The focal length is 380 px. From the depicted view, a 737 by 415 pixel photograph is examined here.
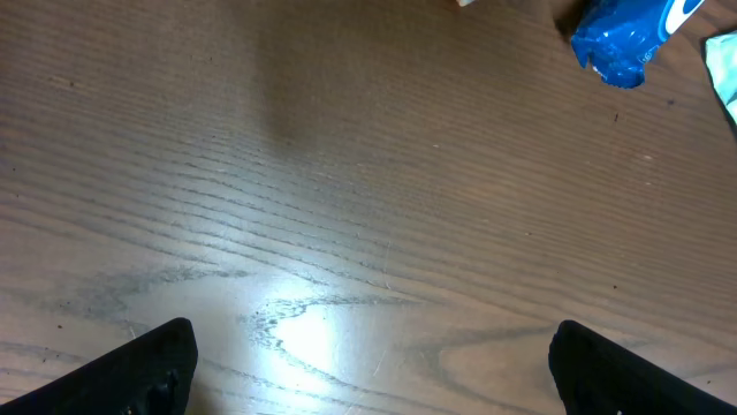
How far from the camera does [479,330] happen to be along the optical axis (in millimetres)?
259

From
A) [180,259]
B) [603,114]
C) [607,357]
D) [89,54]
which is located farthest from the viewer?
[603,114]

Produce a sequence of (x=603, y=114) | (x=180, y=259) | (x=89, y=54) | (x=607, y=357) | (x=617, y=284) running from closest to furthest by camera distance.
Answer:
1. (x=607, y=357)
2. (x=89, y=54)
3. (x=180, y=259)
4. (x=603, y=114)
5. (x=617, y=284)

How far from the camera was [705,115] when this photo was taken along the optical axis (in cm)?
24.5

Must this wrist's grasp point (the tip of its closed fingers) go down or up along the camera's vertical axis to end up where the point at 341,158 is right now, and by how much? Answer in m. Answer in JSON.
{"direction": "up", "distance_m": 0.062}

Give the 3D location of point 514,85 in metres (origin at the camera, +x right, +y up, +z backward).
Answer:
(0.084, 0.072, -0.218)

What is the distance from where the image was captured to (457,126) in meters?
0.218

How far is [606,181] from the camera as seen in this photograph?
245mm

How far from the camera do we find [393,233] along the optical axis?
0.751 ft

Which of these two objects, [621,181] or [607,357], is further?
[621,181]

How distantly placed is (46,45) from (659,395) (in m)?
0.253

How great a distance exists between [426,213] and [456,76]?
0.266 ft

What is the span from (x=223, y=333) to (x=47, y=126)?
143 mm

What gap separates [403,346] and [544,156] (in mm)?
153

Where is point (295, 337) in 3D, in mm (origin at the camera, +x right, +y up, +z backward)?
(-48, -81, -236)

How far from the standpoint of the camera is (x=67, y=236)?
197 mm

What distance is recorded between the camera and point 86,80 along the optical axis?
18.0 cm

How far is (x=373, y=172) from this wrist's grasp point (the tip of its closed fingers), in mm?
133

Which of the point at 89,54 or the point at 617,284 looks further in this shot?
the point at 617,284

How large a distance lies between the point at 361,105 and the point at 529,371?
22.8 cm

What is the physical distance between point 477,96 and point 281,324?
18.1 centimetres

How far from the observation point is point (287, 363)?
0.240 meters

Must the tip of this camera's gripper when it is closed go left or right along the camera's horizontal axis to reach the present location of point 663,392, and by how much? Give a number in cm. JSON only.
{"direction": "right", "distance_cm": 4.9}

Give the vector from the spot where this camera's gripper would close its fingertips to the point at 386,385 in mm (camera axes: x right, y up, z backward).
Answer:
(12, -89, -162)

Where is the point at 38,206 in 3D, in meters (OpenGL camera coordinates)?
(-0.172, 0.001, -0.191)

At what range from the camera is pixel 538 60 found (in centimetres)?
21.6

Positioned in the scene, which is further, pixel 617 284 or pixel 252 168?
pixel 617 284
